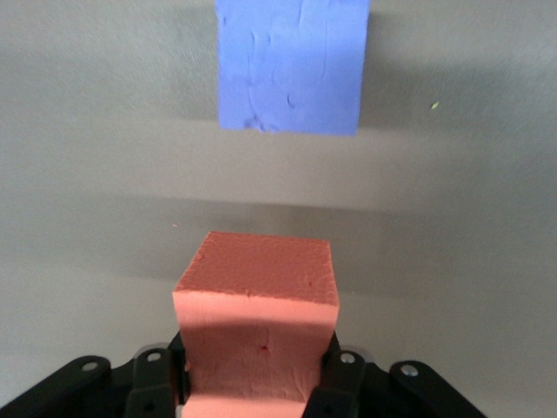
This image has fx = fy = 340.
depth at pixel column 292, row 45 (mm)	136
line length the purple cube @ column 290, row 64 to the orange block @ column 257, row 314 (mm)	99
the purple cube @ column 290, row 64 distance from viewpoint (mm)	139
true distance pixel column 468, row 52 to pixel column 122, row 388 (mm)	221
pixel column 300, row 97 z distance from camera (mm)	143
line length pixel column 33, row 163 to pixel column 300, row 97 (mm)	194
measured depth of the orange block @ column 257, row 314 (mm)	111
